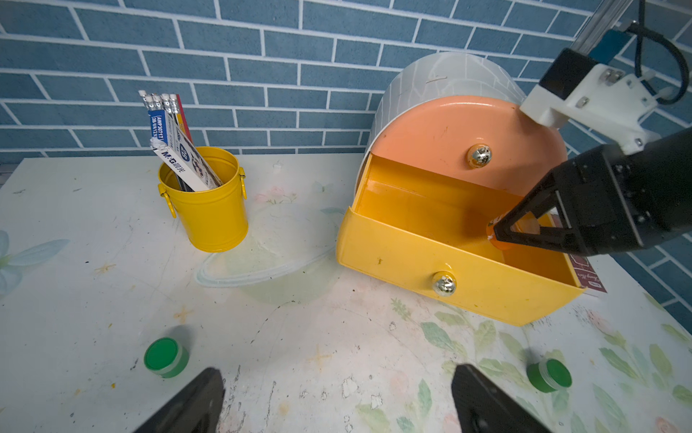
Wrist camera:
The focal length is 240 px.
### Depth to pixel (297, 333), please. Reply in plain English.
Depth: 32.6 cm.

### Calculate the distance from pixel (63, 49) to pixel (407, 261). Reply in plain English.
~56.3 cm

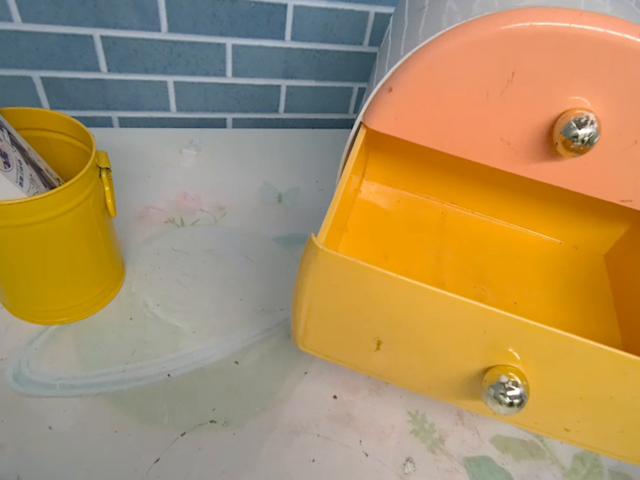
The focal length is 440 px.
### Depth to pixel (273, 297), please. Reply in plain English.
Depth: 39.6 cm.

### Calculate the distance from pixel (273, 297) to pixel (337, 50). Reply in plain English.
~30.2 cm

